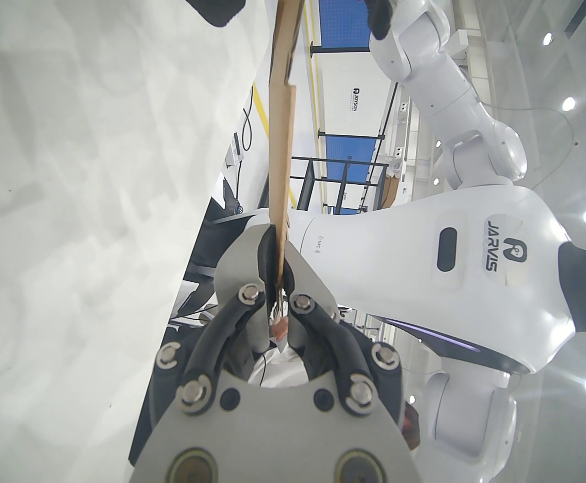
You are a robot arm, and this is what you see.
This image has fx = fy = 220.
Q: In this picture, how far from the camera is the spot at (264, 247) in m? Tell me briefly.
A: The depth of the spot at (264, 247) is 0.112 meters.
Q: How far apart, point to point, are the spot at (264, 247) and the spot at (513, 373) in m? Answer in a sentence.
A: Going straight from the spot at (264, 247) to the spot at (513, 373) covers 0.431 meters.
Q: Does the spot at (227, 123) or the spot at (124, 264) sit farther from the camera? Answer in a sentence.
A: Depth comparison of the spot at (227, 123) and the spot at (124, 264): the farther is the spot at (227, 123).
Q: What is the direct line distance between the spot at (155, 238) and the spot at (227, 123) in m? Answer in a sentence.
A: The straight-line distance between the spot at (155, 238) and the spot at (227, 123) is 0.268 meters.
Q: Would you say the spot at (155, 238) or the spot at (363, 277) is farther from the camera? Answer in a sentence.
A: Of the spot at (155, 238) and the spot at (363, 277), the one farther from the camera is the spot at (363, 277).
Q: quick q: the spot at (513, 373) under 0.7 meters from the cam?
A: yes
